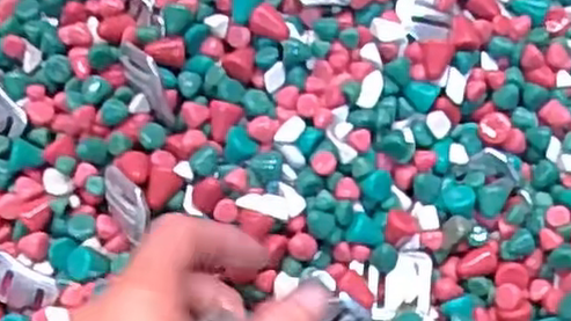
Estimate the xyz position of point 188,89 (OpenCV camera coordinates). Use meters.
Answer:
(-0.041, -0.030, 0.360)

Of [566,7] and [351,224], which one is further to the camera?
[566,7]

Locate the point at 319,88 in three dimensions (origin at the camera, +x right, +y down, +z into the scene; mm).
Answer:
(15, -31, 358)

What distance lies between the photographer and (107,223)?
355mm

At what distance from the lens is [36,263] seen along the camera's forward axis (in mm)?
352

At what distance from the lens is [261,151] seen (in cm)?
35.5

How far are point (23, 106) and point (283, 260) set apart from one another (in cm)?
13.2

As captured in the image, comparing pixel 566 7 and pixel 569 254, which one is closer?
pixel 569 254

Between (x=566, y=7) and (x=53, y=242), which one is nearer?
(x=53, y=242)

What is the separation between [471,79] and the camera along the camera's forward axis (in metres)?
0.369

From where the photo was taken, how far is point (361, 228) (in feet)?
1.145

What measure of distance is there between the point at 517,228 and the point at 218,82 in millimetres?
143

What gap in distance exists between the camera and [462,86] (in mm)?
365

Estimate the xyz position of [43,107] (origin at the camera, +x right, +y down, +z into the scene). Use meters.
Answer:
(-0.105, -0.023, 0.370)

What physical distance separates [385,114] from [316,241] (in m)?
0.062

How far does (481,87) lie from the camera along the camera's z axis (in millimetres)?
366

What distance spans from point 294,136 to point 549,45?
0.417 ft

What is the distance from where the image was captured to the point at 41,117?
1.207 ft

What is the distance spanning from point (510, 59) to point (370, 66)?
68 millimetres

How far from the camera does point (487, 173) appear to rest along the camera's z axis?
36.3 cm
